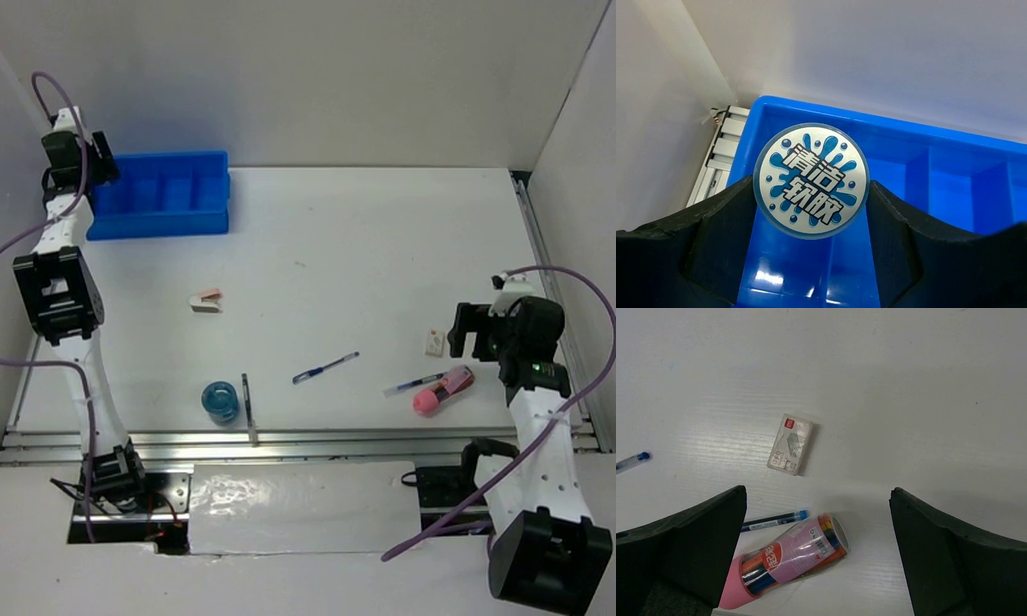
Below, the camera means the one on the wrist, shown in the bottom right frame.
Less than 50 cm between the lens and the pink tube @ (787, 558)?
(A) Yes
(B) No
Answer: A
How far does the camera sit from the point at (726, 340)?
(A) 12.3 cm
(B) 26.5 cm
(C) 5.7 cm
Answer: B
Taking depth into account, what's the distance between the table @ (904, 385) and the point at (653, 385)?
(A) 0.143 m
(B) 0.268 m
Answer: B
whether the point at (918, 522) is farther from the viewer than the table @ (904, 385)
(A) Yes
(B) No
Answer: B
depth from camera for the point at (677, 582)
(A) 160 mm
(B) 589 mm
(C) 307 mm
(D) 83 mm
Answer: D
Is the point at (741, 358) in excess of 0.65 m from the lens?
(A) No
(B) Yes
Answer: A
